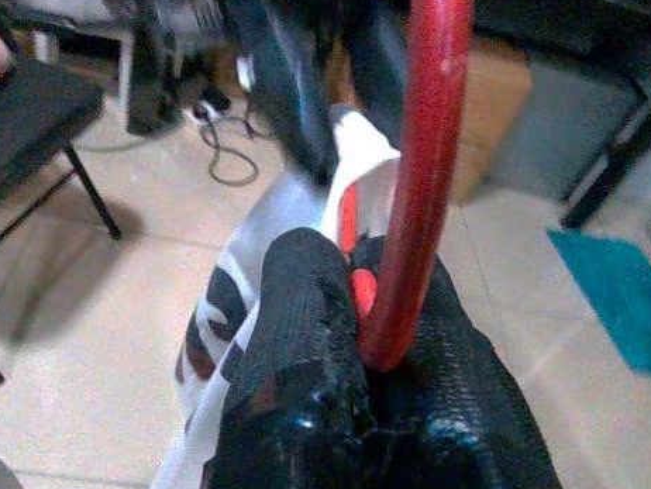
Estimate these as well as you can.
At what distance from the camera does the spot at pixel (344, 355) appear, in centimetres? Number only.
6.2

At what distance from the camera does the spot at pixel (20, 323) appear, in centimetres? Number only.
100.9

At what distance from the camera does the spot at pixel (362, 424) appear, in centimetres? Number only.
5.9

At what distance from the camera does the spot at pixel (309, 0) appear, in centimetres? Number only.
17.3

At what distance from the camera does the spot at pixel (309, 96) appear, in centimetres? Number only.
15.4

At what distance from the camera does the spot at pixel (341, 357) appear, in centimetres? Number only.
6.2

